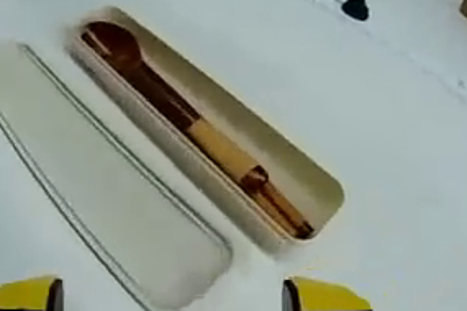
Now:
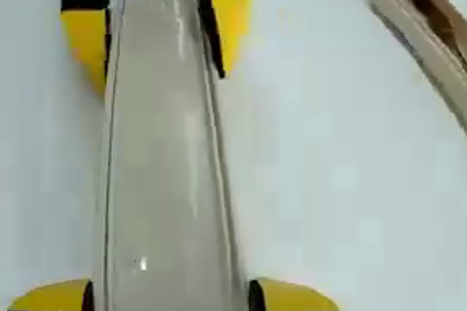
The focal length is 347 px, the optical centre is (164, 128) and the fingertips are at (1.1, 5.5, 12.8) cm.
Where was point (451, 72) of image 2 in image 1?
[125, 93]
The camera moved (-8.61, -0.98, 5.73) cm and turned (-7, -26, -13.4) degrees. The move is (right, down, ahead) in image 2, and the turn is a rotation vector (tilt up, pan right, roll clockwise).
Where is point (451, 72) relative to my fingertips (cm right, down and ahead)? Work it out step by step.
Match in image 1: (125, 93)
Lens distortion: too large to triangulate
Depth by eye ≈ 15.0 cm
Right of the camera ≈ 16.9 cm
Down from the camera ≈ -3.3 cm
From the fingertips = (right, down, depth) − fingertips = (16.9, -3.3, 15.0) − (1.1, 5.5, 12.8) = (15.8, -8.8, 2.2) cm
If I closed now, would that point be between the fingertips? no
